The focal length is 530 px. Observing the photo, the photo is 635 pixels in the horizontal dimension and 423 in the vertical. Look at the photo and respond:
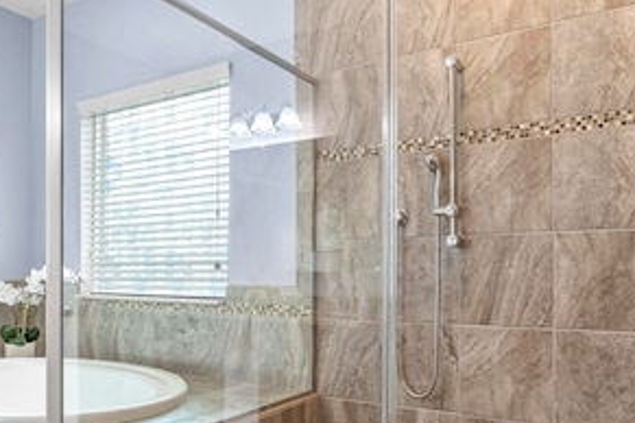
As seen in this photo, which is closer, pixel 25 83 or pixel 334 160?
pixel 334 160

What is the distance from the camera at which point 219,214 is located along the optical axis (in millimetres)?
1248

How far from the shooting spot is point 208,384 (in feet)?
4.13

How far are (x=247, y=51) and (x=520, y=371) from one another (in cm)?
126

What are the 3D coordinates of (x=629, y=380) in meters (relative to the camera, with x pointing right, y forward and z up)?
(0.93, 1.45, -0.50)

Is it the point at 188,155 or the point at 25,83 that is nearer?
the point at 188,155

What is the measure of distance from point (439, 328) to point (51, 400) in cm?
119

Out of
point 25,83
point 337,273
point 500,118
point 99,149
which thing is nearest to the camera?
point 337,273

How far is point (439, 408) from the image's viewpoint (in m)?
1.76

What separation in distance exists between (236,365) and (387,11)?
2.76 feet

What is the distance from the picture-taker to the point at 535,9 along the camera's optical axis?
174 centimetres

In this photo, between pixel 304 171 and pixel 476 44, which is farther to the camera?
pixel 476 44

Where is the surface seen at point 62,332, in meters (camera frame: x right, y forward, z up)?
(-0.62, 1.31, -0.31)

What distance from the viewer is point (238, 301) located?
1234mm

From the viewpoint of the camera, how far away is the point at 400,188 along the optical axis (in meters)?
1.91

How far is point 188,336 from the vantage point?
50.3 inches

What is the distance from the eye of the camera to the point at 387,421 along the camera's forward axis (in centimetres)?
100

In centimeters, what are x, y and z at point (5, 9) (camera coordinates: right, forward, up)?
(-172, 322, 109)

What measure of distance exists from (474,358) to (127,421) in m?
1.10

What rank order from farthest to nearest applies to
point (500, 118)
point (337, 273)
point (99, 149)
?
point (500, 118)
point (99, 149)
point (337, 273)

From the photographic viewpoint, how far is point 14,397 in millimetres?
2379

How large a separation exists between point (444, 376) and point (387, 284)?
0.92m

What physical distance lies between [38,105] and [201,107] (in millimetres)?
2441
